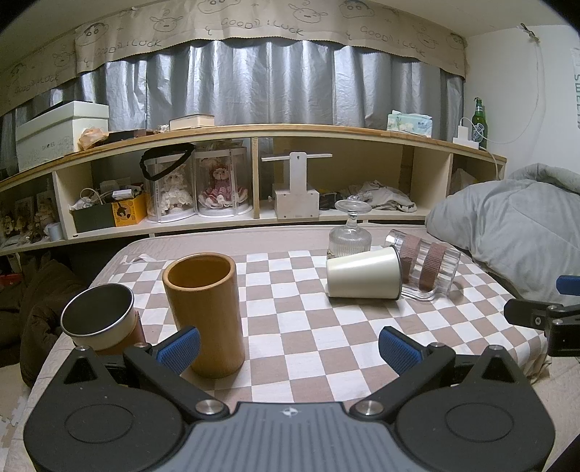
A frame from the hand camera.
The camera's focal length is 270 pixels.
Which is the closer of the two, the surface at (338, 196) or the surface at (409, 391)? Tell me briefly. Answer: Looks like the surface at (409, 391).
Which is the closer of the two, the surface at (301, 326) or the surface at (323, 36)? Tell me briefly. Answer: Looks like the surface at (301, 326).
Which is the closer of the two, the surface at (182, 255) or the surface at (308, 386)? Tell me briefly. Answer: Looks like the surface at (308, 386).
